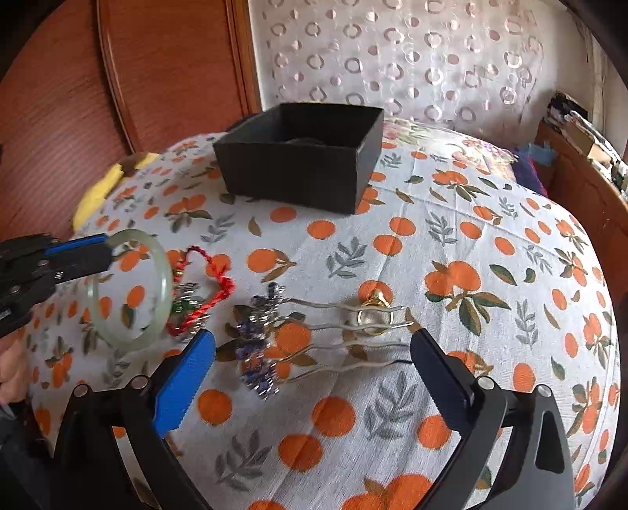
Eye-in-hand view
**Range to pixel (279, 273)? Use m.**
0.155

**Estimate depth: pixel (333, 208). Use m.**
0.184

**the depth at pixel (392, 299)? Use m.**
0.137

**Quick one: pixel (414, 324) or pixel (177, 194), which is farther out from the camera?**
pixel (177, 194)

